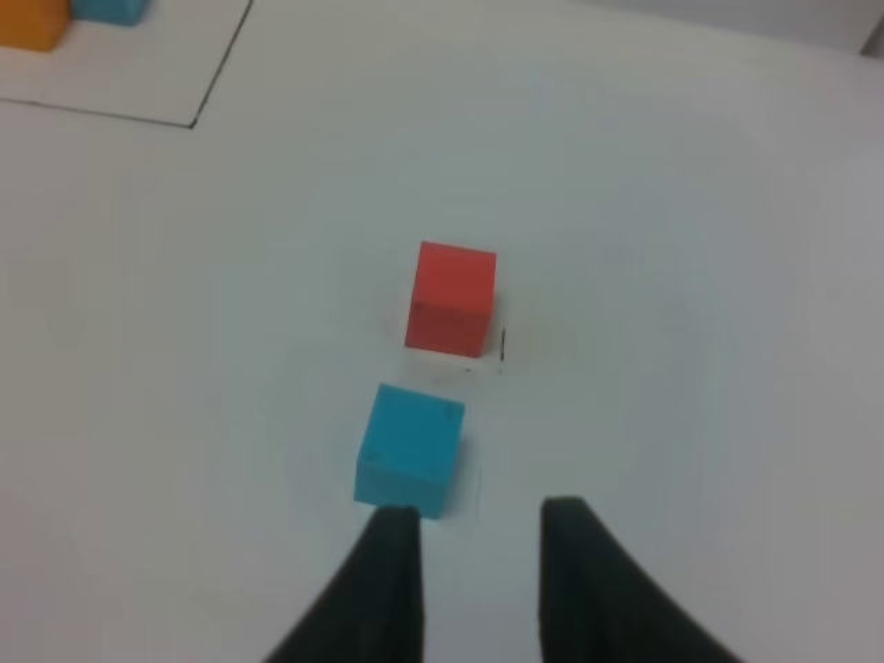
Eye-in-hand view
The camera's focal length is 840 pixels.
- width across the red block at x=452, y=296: 4 cm
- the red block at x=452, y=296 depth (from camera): 41 cm
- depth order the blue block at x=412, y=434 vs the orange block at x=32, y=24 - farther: The orange block
